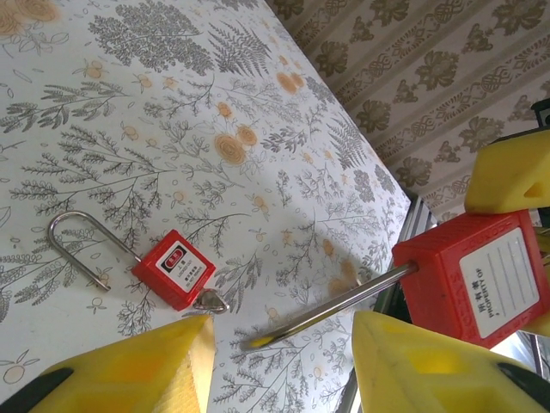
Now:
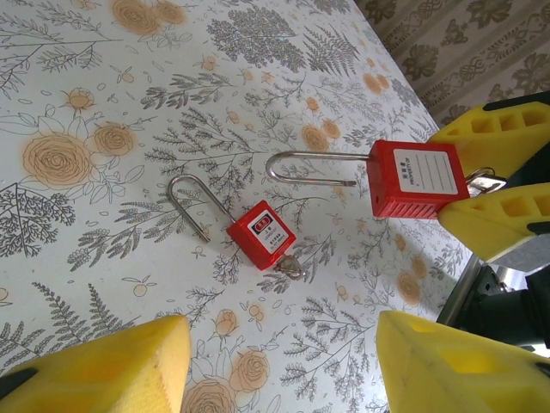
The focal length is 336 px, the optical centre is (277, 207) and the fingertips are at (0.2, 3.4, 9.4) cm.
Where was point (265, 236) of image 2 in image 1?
[178, 272]
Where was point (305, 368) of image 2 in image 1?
[239, 411]
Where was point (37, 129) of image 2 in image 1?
out of view
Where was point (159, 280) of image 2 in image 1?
[42, 354]
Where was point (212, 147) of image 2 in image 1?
[106, 172]
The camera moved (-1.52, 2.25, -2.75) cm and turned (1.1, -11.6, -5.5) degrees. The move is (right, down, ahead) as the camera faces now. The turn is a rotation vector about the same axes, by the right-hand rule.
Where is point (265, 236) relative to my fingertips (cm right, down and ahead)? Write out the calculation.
Match in image 1: (178, 272)
Lens distortion: small
With the camera's turn undone = (178, 272) rotated by (-1.1, 11.6, 5.5) degrees = (243, 270)
Parallax in y = 270 - 236 = 34 px
Pixels from centre = 270 - 207 = 63 px
Depth = (focal length × move down - pixels from centre × move ahead) / parallax = (336 × 2.25 - 63 × (-2.75)) / 34 = (756 - (-173.25)) / 34 = 929.25 / 34 = 27.3 cm
Right of the camera = (x - centre x) × depth / focal length = (265 - 277) × 27.3 / 336 = -1.0 cm
Down from the camera = (y - centre y) × depth / focal length = (236 - 207) × 27.3 / 336 = 2.4 cm
Offset = (right, down, depth) - fingertips = (-1.0, 2.4, 27.3) - (0.2, 3.4, 9.4) = (-1.2, -1.0, 17.9) cm
Is that point where the fingertips would close? no
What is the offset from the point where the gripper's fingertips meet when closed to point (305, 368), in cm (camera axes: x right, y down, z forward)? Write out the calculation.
Match in image 1: (239, 411)
Lens distortion: small
With the camera's turn undone = (239, 411) rotated by (-1.1, 11.6, 5.5) degrees = (287, 417)
Parallax in y = 417 - 368 = 49 px
Pixels from centre = 417 - 207 = 210 px
Depth = (focal length × move down - pixels from centre × move ahead) / parallax = (336 × 2.25 - 210 × (-2.75)) / 49 = (756 - (-577.5)) / 49 = 1333.5 / 49 = 27.2 cm
Right of the camera = (x - centre x) × depth / focal length = (305 - 277) × 27.2 / 336 = 2.3 cm
Down from the camera = (y - centre y) × depth / focal length = (368 - 207) × 27.2 / 336 = 13.0 cm
Offset = (right, down, depth) - fingertips = (2.3, 13.0, 27.2) - (0.2, 3.4, 9.4) = (2.1, 9.6, 17.8) cm
Is that point where the fingertips would close? no
